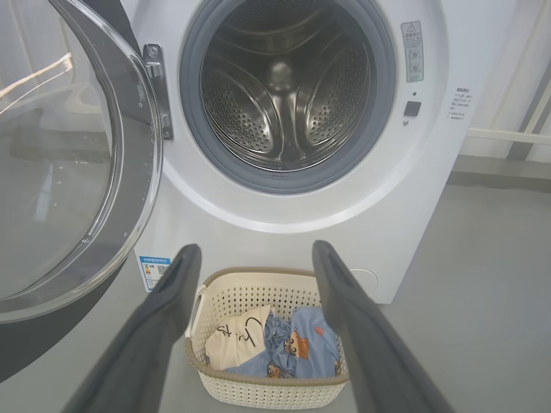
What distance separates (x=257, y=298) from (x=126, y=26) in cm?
51.5

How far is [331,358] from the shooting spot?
1.643 feet

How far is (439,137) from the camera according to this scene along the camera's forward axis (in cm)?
45.4

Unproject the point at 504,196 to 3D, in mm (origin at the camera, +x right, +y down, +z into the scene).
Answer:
(1004, -44, 1258)

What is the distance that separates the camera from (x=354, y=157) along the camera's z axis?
488mm

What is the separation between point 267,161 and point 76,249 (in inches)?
13.11

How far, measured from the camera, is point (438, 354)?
594 mm

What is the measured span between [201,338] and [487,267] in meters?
0.823

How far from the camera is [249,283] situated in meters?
0.588

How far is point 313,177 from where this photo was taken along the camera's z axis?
0.509m

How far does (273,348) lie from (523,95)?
5.014ft

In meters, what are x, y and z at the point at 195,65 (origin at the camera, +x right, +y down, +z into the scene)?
(-0.118, -0.207, 0.403)

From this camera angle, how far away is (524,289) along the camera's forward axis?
0.774m

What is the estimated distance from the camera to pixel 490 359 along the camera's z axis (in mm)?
590

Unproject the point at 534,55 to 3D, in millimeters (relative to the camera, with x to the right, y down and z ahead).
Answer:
(1070, -622, 1141)

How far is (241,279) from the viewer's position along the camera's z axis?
1.908 feet

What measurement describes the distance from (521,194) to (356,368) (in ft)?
5.358

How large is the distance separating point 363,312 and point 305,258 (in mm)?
516

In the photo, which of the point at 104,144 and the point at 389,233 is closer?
the point at 104,144

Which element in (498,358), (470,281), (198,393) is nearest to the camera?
(198,393)

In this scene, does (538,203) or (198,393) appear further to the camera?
(538,203)

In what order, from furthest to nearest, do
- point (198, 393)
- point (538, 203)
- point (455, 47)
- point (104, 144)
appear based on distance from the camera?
point (538, 203) → point (198, 393) → point (455, 47) → point (104, 144)

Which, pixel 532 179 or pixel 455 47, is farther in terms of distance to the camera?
pixel 532 179
